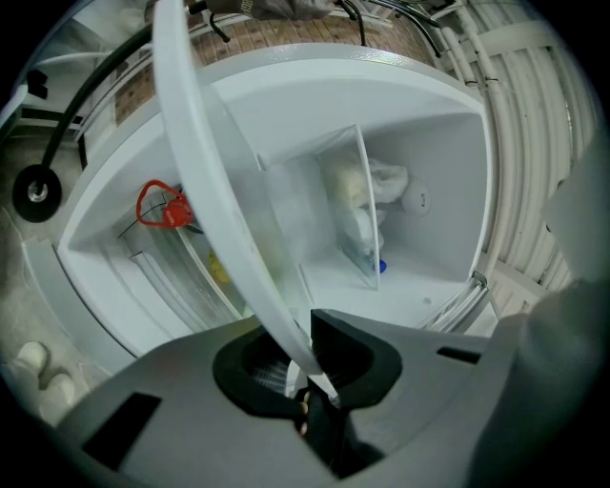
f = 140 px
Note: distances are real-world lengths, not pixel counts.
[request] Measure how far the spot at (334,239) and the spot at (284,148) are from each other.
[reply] around 42.2 cm
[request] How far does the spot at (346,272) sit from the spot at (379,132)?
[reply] around 44.2 cm
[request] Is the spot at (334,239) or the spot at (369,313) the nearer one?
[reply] the spot at (369,313)
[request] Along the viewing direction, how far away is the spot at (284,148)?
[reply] around 27.4 cm
